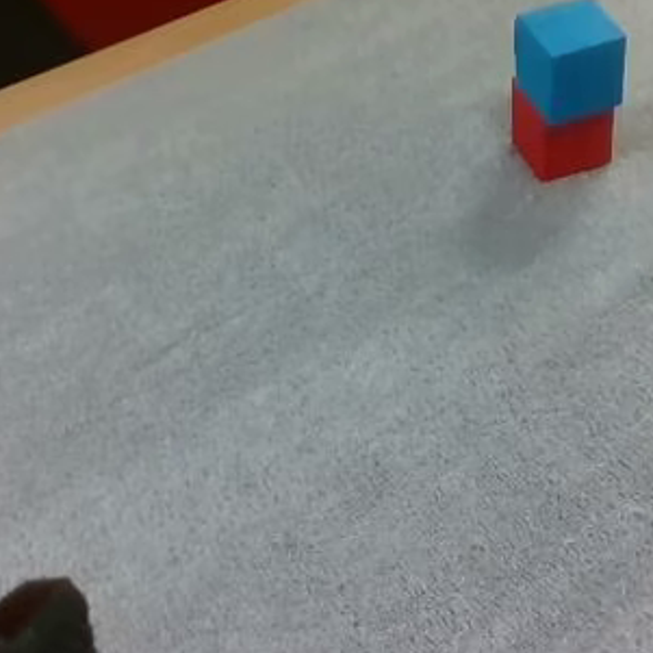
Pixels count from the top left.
Query: will need to grip the blue cube at column 569, row 44, how wide is it
A. 95 mm B. 166 mm C. 55 mm D. 288 mm
Result: C
Query: Tell me the distance between the red cube at column 565, row 150 and the blue cube at column 569, row 44.
A. 60 mm B. 88 mm C. 130 mm
Result: A
